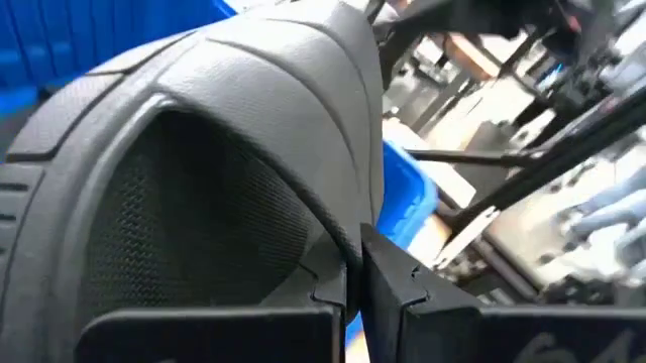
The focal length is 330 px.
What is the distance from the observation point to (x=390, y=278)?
6.9cm

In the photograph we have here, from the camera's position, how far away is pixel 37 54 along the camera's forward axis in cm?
45.4

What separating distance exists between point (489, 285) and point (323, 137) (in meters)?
0.792

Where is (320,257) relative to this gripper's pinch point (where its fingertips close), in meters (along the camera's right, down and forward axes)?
(-0.011, -0.002, -0.031)

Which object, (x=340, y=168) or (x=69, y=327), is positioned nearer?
(x=69, y=327)

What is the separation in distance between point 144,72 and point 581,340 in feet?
0.317

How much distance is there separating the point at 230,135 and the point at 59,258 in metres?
0.041

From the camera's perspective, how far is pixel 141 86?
0.250ft

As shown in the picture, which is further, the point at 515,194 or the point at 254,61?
the point at 515,194

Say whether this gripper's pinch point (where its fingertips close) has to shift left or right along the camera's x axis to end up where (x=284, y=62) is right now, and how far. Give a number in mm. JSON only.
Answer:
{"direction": "left", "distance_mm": 21}

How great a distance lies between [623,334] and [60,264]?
0.089 meters

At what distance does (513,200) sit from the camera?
60.3 cm

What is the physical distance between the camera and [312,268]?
0.236 feet

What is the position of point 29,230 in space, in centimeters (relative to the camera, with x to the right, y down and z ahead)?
(-5.8, 0.9, 6.3)

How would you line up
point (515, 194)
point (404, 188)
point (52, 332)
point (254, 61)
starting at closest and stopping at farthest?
1. point (52, 332)
2. point (254, 61)
3. point (404, 188)
4. point (515, 194)

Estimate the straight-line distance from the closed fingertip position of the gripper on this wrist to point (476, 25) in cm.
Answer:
21.8

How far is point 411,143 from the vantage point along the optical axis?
78.1 centimetres

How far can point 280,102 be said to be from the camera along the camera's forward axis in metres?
0.083

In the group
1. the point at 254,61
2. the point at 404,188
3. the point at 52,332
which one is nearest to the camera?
the point at 52,332

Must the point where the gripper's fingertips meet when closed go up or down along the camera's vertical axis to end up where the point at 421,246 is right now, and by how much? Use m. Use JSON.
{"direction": "down", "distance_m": 0.105}

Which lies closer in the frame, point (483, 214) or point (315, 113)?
point (315, 113)

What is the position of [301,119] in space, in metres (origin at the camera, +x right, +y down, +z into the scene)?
(-0.006, -0.017, 0.085)

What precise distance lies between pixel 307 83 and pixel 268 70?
1.1 cm

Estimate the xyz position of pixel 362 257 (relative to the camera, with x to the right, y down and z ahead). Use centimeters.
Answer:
(1.0, 1.9, 8.5)

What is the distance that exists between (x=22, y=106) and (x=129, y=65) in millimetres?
531

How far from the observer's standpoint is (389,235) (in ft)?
1.210

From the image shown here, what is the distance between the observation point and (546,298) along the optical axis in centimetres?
66.5
